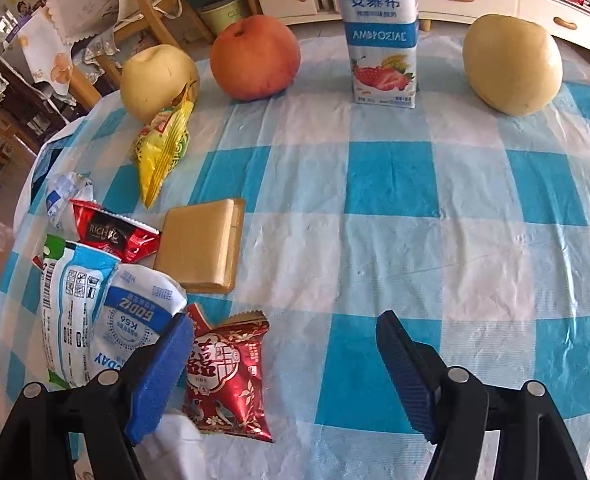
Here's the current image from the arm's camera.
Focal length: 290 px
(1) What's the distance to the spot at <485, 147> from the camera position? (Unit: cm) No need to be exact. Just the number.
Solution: 16
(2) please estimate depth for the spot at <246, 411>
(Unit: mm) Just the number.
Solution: 116
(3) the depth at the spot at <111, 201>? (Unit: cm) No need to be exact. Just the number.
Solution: 23
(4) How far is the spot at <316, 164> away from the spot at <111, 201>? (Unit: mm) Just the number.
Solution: 188
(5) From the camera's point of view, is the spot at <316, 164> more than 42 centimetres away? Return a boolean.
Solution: false
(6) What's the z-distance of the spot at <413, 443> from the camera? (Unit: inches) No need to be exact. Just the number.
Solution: 4
